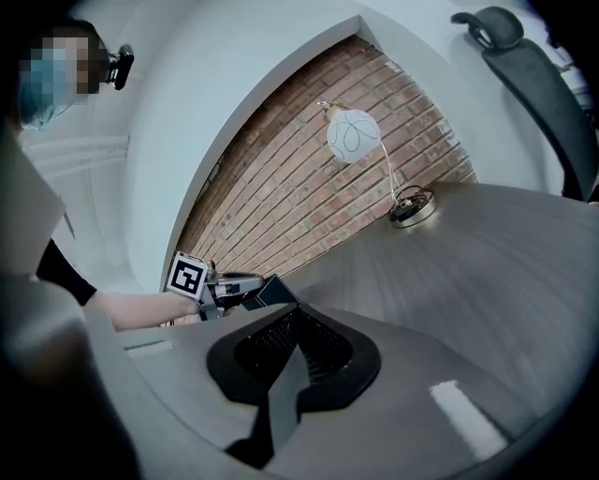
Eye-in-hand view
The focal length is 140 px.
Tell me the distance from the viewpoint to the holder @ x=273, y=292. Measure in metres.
roughly 0.320 metres
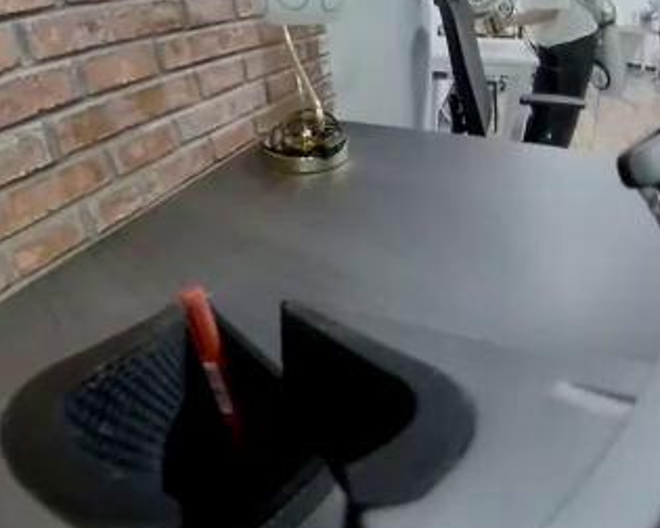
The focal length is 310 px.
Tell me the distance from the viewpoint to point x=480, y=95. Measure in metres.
roughly 0.755 metres
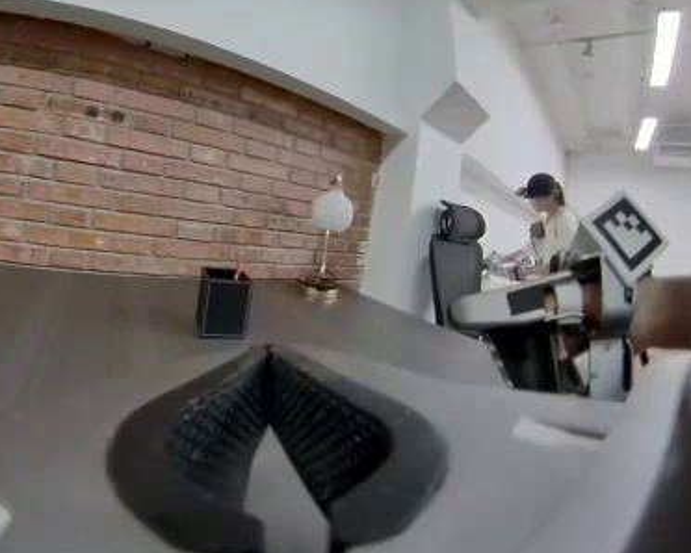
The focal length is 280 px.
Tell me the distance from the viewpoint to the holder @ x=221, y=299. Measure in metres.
roughly 0.470 metres
